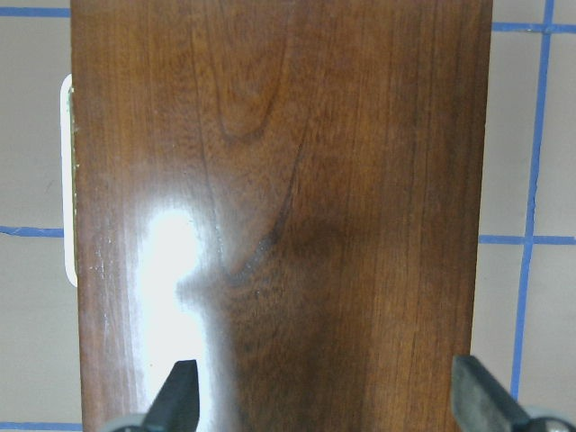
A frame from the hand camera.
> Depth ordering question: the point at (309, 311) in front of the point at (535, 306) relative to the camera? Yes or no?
Yes.
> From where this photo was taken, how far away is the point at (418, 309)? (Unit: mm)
275 millimeters.
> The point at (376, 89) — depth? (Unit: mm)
261 millimeters.
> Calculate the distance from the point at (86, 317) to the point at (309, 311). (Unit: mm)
144 millimeters.
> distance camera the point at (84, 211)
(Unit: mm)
263 millimeters.
